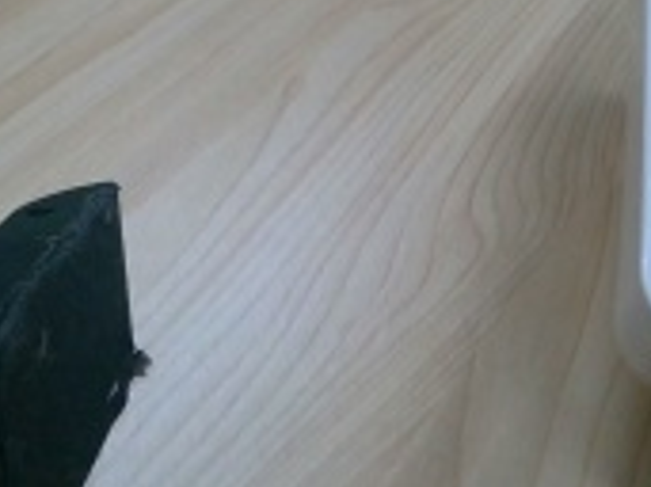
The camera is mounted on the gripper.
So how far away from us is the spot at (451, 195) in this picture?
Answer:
~24.1 cm
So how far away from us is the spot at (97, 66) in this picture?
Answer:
~26.8 cm
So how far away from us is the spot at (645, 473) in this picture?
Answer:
~19.1 cm
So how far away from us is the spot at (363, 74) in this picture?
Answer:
~27.1 cm
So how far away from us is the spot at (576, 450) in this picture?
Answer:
~19.4 cm
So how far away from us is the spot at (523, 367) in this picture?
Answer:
~20.8 cm
